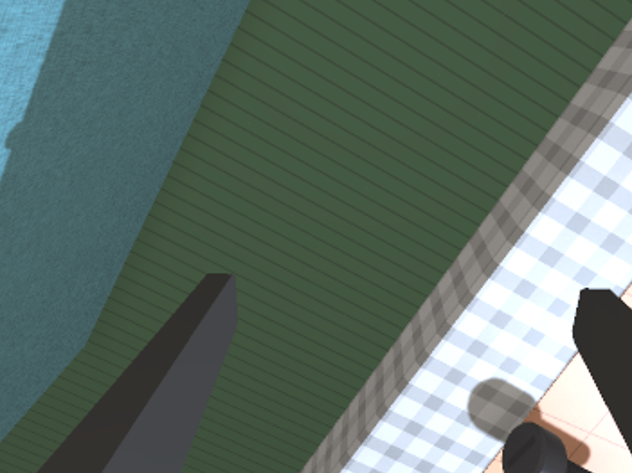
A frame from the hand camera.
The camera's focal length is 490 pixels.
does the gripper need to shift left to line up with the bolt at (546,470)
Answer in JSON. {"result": false}
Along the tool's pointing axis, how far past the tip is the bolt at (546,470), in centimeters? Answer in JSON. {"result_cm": 2.3}
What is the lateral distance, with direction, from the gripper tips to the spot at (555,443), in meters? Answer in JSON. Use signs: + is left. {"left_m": -0.056}
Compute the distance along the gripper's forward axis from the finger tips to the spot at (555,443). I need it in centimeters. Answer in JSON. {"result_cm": 3.1}
